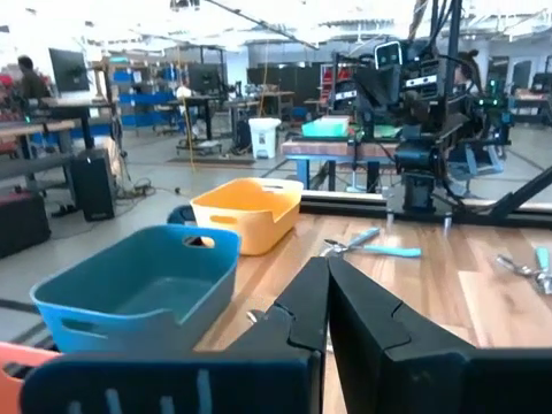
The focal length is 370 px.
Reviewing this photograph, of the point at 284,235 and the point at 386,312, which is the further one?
the point at 284,235

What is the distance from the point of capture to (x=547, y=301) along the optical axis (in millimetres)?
436

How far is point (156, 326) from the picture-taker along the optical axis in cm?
31.3

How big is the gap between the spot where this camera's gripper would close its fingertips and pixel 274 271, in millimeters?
440

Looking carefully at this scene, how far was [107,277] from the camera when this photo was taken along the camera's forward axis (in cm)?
43.3

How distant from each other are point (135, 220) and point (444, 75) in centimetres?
323.5

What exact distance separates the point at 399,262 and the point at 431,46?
345mm

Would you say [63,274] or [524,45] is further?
[524,45]

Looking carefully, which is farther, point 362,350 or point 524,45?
point 524,45

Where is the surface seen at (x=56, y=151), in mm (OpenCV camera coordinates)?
(-2080, -531, 3640)

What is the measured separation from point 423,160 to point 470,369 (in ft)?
2.265

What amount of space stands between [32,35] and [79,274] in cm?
522.6

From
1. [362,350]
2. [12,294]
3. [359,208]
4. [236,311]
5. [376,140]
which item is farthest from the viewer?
[12,294]

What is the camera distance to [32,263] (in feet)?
8.498

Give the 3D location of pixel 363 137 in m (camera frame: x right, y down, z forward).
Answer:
(0.429, -0.337, 1.792)

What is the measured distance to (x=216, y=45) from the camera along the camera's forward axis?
16.282 feet

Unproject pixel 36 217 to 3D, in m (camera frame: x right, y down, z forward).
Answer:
(-1.791, 0.082, 2.863)

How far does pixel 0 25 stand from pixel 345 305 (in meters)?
5.515

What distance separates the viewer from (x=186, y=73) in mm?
5026

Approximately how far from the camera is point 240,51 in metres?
4.970

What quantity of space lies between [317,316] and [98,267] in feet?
1.348

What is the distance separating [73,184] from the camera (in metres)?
3.388

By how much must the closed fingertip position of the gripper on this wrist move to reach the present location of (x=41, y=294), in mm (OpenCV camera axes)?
(-232, 61, 244)

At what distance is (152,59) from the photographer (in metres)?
5.027

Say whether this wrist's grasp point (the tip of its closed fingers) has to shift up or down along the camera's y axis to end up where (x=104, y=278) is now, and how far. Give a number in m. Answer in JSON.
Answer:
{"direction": "down", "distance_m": 0.061}

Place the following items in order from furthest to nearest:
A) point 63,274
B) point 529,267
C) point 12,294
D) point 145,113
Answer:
point 145,113
point 12,294
point 529,267
point 63,274

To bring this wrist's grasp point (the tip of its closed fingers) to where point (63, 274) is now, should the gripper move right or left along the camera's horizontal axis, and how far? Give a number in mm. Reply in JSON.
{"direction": "left", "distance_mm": 227}
